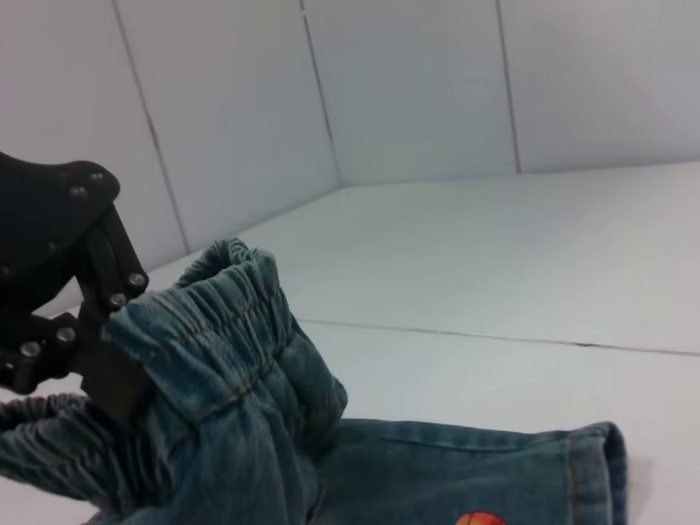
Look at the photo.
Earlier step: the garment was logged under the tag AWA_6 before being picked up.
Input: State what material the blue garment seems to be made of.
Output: It seems to be made of denim.
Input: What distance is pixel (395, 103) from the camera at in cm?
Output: 118.3 centimeters.
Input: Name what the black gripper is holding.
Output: the gathered edge of a garment
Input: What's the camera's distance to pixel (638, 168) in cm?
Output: 98.2 centimeters.
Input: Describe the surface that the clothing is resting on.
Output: a plain white surface
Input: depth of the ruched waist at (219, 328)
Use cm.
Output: 30.8 centimeters.
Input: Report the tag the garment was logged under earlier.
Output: The garment was logged under the tag AWA_6.
